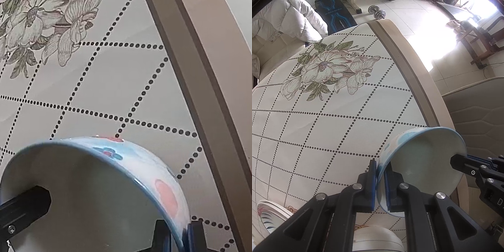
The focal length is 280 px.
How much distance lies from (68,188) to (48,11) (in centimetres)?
18.0

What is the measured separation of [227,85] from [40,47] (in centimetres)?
18.2

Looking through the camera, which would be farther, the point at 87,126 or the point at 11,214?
the point at 87,126

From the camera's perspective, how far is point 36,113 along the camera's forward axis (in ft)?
0.839

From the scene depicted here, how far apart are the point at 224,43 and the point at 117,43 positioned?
8.3 cm

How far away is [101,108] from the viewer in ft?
0.710

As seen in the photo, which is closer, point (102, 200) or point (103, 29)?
point (102, 200)

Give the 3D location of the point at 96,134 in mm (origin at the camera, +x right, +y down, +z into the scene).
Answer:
(-23, 7, 219)

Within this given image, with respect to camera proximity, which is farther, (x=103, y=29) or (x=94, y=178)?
(x=103, y=29)

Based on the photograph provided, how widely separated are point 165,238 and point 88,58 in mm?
166

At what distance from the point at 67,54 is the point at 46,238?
15.2 cm

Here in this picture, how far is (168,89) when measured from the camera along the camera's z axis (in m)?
0.188

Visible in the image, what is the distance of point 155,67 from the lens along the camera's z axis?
193mm

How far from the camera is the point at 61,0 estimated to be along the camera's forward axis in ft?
0.799

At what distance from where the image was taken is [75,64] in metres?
0.231

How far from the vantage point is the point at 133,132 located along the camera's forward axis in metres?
0.202

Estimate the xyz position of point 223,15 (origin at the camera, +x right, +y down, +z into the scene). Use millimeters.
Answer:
(62, -76, 167)

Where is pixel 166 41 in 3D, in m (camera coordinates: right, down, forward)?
(0.027, -0.060, 0.188)

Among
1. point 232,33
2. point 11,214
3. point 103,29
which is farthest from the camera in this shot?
point 103,29

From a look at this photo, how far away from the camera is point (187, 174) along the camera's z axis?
0.180m

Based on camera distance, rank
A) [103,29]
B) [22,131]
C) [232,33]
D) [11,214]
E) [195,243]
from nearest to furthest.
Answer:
[195,243] < [11,214] < [232,33] < [103,29] < [22,131]

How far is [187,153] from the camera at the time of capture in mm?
181

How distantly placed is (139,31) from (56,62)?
85mm
